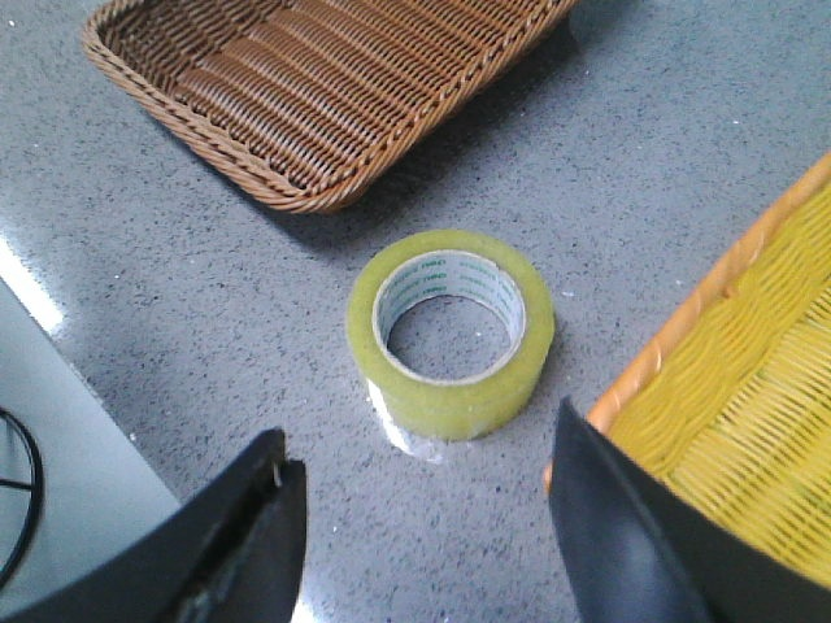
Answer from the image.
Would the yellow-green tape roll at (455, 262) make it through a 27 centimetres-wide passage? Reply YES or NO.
YES.
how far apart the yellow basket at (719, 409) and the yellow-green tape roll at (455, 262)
About 16.0 centimetres.
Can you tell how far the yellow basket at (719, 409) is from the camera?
About 33.9 centimetres.
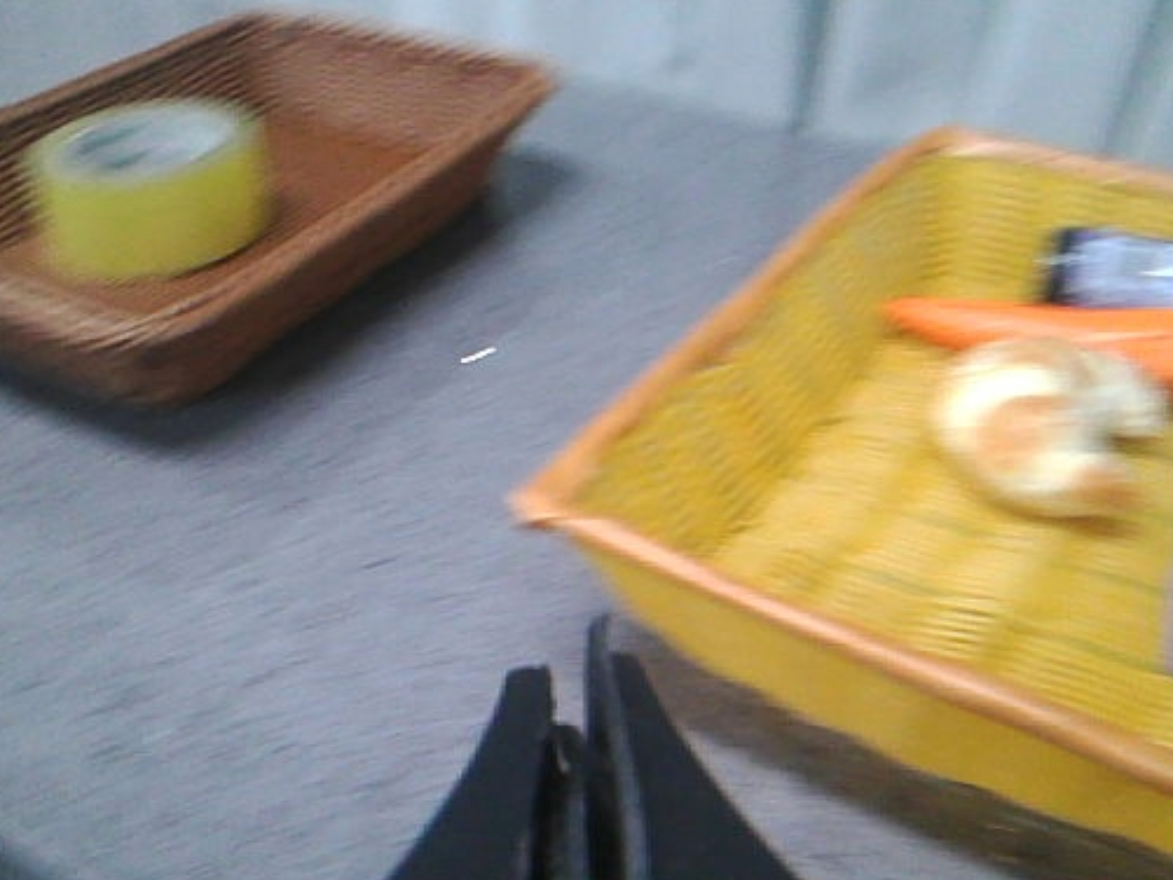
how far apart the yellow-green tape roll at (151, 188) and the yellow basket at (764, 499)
About 33.1 centimetres.
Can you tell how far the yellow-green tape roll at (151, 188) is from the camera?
About 55.9 centimetres.
